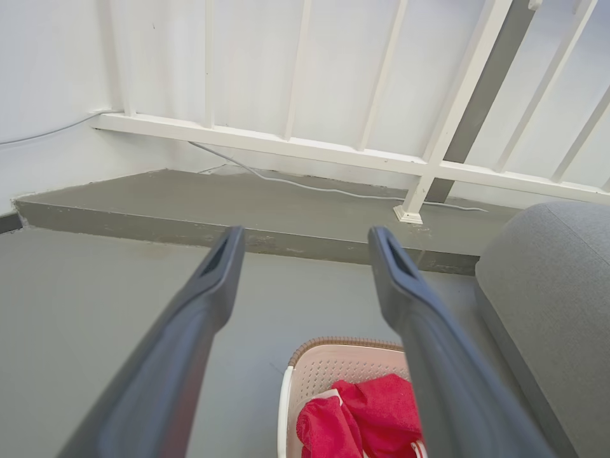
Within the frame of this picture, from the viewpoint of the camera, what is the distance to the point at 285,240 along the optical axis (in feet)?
2.581

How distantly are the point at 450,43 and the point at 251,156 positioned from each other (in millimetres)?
684

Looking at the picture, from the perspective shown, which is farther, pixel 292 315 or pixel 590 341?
pixel 292 315

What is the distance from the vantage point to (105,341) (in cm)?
54.9

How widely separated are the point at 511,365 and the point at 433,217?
0.471 metres

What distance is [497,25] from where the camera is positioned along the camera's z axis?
2.092 feet

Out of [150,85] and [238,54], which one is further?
[238,54]

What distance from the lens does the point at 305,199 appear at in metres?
0.922

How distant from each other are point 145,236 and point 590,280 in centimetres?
88.1

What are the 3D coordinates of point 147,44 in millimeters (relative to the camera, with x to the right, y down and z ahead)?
(-371, -435, 695)

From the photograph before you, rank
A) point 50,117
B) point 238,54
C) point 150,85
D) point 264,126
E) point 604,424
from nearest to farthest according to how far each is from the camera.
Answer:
point 604,424 → point 50,117 → point 150,85 → point 238,54 → point 264,126

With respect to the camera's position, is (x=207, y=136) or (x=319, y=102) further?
(x=319, y=102)

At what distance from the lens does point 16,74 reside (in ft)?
1.817

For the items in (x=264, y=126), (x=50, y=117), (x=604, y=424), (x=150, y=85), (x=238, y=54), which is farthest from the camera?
(x=264, y=126)

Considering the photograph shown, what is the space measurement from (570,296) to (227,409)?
1.895ft

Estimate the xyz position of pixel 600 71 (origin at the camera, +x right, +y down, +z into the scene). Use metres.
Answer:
(0.908, -0.483, 0.919)

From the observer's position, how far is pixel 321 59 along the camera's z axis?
2.913 ft

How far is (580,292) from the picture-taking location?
481 mm

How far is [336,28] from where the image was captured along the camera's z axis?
33.13 inches

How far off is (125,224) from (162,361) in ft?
2.575

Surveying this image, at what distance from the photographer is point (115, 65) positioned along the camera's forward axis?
2.198ft

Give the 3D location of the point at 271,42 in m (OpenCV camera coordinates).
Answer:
(-0.095, -0.529, 0.857)

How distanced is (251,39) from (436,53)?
53.6 centimetres
